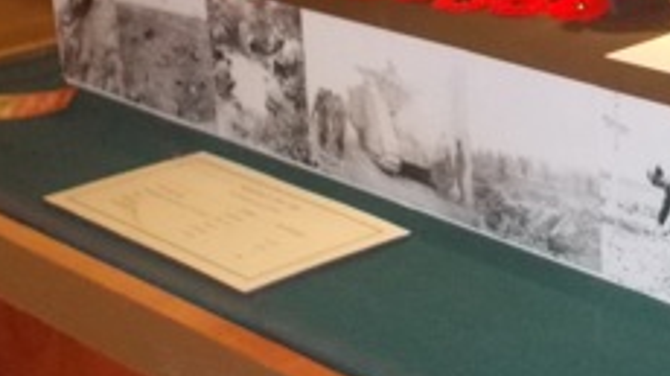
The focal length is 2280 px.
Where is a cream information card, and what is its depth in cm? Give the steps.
Position in the image: (225, 220)
Edges: (50, 193), (406, 234)
Apparent size = √((406 - 50)² + (234 - 193)²) = 358 px
True size ≈ 22.6 cm
Depth = focal length × true size / apparent size = 2280 × 22.6 / 358 = 143.9 cm
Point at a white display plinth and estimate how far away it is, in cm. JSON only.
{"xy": [563, 115], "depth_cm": 130.4}
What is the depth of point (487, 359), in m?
1.26
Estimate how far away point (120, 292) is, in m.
1.36
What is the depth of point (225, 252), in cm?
139.5
